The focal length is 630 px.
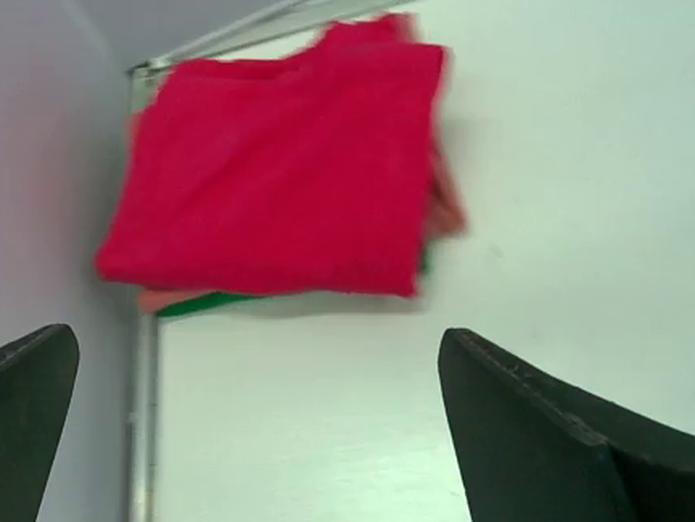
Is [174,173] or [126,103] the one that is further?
[126,103]

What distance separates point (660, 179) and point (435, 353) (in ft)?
0.699

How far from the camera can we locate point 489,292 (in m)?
0.488

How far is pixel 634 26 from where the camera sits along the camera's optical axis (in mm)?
554

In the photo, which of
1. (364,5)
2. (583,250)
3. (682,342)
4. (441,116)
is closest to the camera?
(682,342)

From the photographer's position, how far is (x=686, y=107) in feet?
1.686

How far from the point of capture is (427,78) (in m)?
0.466

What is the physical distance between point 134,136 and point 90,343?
192 mm

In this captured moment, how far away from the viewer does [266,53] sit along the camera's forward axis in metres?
0.644

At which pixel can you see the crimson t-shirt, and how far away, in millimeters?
(279, 179), 478 millimeters

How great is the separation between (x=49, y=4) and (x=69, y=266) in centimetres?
24.0

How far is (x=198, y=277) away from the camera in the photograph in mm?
484

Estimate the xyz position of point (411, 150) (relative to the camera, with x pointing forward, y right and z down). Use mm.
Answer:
(457, 44, -79)

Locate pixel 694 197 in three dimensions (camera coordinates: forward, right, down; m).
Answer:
(0.484, 0.251, -0.046)

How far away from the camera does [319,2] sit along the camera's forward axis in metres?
0.652

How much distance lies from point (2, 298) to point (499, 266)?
365 millimetres

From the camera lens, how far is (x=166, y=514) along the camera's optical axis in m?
0.471

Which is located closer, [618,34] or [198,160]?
[198,160]
